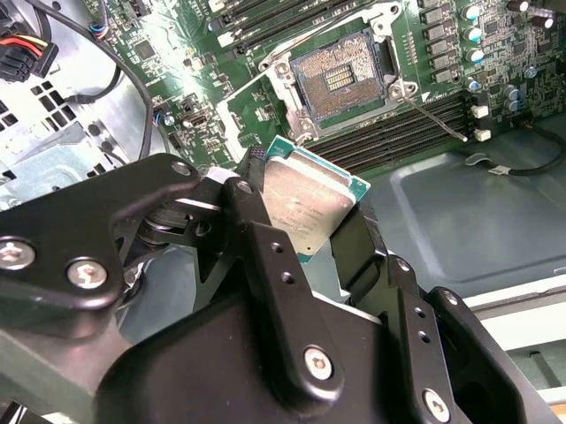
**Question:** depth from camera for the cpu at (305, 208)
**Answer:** It's roughly 14.9cm from the lens.

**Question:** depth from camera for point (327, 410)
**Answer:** It's roughly 6.2cm from the lens.

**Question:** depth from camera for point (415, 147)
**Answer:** It's roughly 28.6cm from the lens.

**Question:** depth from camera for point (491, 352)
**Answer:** It's roughly 9.3cm from the lens.

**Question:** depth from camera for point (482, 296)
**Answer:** It's roughly 17.4cm from the lens.

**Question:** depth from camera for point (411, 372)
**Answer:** It's roughly 7.4cm from the lens.

